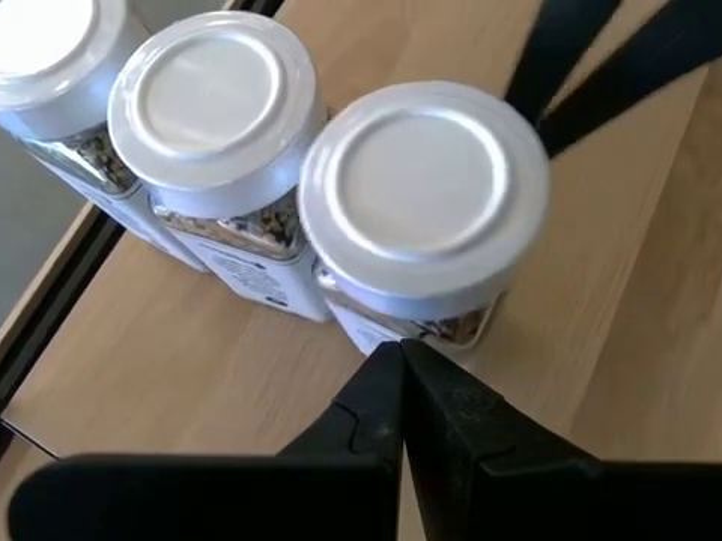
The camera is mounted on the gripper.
From the viewpoint of this photo, the spot at pixel (97, 50) is 10.4 centimeters away.
Measured point to point, the spot at pixel (525, 352) and the spot at pixel (468, 299) are 11.8 centimeters apart.
From the viewpoint of this photo, the spot at pixel (291, 93) is 9.6 centimeters away.
Along the optical axis, the spot at pixel (525, 352) is offset behind the spot at pixel (468, 299) by 10.6 centimeters.
The distance from the camera to the spot at pixel (594, 380) is 21.7 centimeters.
